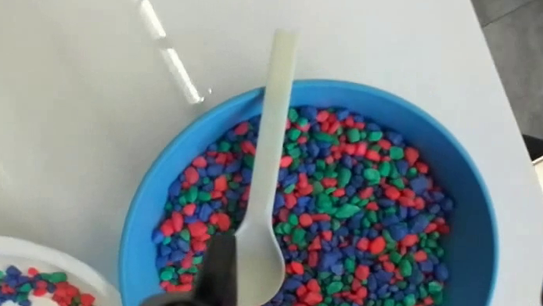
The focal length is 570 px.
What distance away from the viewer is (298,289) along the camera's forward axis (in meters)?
0.295

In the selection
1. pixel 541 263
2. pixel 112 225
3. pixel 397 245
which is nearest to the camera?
pixel 397 245

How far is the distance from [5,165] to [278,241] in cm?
14.9

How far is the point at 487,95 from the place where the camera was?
319mm

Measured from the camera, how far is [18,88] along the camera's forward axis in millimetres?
299

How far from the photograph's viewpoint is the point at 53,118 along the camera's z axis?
30.3 centimetres

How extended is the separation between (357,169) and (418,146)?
0.100 feet

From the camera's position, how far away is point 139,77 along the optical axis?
303mm

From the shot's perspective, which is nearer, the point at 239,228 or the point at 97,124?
the point at 239,228

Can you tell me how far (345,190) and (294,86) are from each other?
0.064 metres

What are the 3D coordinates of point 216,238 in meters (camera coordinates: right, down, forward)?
(-0.015, 0.023, 0.151)

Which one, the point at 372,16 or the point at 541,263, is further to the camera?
the point at 541,263

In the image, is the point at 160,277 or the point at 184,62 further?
the point at 184,62

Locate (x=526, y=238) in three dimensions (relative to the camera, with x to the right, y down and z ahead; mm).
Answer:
(151, 51, 335)

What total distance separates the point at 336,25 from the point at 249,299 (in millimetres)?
150

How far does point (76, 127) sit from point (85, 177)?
0.027 metres

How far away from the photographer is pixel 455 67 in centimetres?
31.5

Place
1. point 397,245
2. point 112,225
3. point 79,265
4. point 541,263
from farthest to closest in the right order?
point 541,263 → point 112,225 → point 397,245 → point 79,265

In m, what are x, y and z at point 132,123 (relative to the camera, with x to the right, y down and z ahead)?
(-0.073, -0.015, 0.307)

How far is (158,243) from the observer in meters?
0.278

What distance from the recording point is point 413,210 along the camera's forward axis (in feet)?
0.928

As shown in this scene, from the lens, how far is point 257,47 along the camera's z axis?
305 millimetres

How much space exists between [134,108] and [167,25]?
0.046 meters
